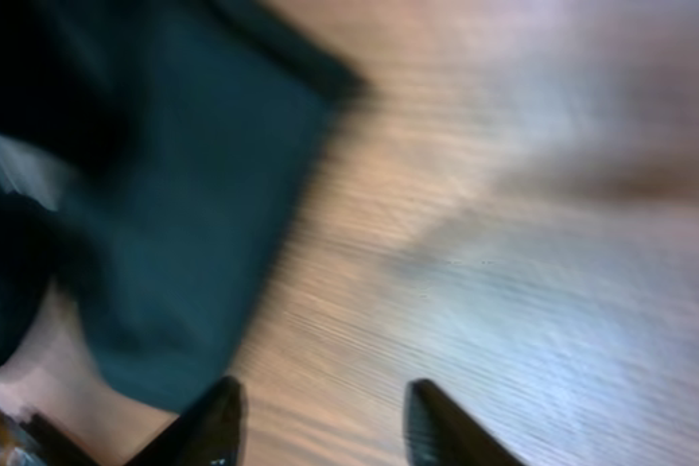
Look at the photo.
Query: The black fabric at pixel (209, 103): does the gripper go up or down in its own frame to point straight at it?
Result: Up.
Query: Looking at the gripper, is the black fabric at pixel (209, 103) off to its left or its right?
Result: Left.
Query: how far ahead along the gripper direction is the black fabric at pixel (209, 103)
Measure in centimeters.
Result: 10.4 cm.
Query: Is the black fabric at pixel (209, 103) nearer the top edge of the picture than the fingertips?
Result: Yes.
